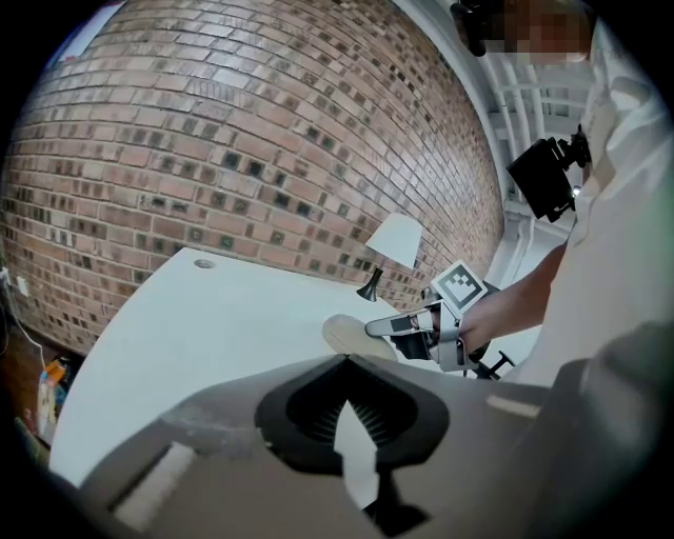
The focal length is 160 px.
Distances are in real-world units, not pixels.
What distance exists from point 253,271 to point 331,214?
0.331m

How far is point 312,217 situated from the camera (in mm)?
533

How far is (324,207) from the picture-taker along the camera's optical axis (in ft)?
1.768

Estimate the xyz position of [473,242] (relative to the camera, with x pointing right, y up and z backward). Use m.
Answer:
(1.302, 0.289, -1.276)

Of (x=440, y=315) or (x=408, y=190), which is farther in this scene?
(x=408, y=190)

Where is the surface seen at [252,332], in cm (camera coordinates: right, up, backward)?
(-14.9, -10.3, -24.2)

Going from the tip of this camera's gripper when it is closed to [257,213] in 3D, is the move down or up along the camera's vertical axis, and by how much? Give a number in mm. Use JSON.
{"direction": "up", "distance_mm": 236}

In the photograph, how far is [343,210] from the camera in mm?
575

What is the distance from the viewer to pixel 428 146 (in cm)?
62.1

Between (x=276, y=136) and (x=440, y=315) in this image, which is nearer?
(x=440, y=315)

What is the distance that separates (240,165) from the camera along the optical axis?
0.364 m

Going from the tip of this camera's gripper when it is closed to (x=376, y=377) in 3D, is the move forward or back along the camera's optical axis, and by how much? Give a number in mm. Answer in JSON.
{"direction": "back", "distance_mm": 36}

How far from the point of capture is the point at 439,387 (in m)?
0.059

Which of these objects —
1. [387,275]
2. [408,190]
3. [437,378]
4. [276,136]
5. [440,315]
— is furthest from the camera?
[387,275]

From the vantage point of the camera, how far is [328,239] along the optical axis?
59.7 cm

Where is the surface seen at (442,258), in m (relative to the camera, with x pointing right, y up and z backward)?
(0.766, 0.102, -1.066)

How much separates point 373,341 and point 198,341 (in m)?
0.266

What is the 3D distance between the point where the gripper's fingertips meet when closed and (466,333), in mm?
200

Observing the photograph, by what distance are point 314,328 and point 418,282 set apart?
0.915 m

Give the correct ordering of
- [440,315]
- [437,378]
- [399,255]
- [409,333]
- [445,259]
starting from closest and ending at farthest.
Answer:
[437,378]
[440,315]
[409,333]
[399,255]
[445,259]

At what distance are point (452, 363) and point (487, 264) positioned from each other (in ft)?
8.629

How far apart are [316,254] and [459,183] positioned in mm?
1072

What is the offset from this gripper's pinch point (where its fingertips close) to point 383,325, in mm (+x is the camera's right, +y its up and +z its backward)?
(61, -31, -128)

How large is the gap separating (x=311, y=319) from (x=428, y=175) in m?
0.877

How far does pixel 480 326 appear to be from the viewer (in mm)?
183

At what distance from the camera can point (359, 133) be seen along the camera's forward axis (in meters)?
0.470

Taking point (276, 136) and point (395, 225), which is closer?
point (276, 136)
